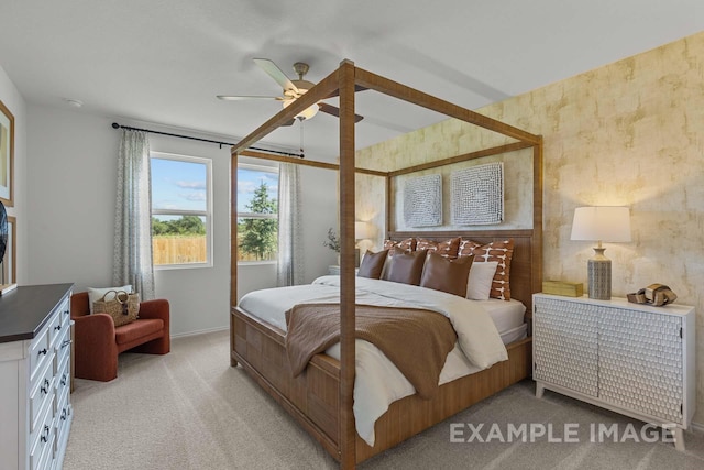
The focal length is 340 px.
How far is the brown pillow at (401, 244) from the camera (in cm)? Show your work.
Edge pixels: (384, 243), (416, 245)
True span ~ 40.3 cm
Span in the image = sqrt((416 - 384)**2 + (245 - 243)**2) = 32 px
Distance from the camera = focal length * true span / span in the image = 340 * 40.3 / 32 = 428.2 cm
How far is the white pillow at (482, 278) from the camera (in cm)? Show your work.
Edge pixels: (485, 261), (475, 300)
True span ~ 37.2 cm
Span in the image = sqrt((485 - 475)**2 + (300 - 261)**2) = 40 px
Distance from the camera = focal length * true span / span in the image = 340 * 37.2 / 40 = 316.2 cm
